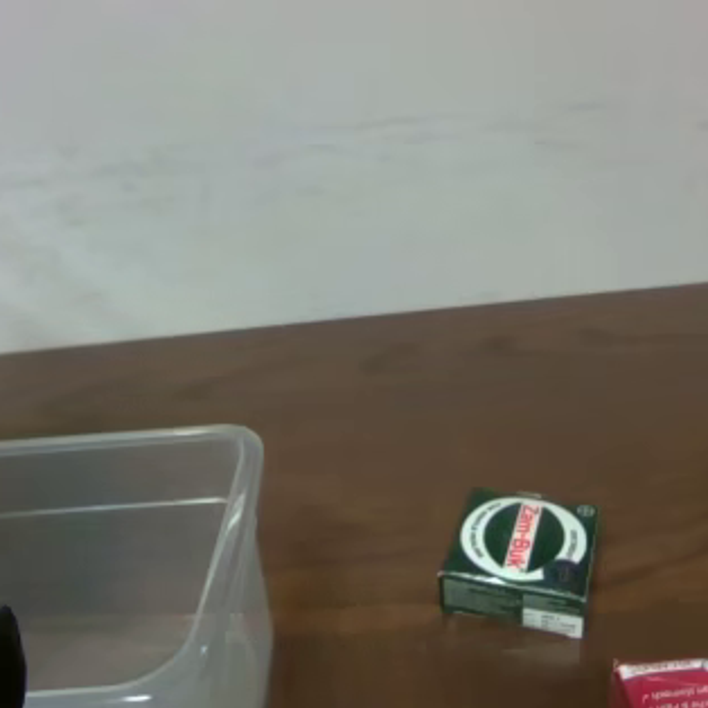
Not the length, the width: how wide is the small green box?
a: 11.7 centimetres
b: 5.9 centimetres
Answer: b
What's the range from the camera to the small green box?
a: 32.1 centimetres
b: 46.3 centimetres
Answer: a
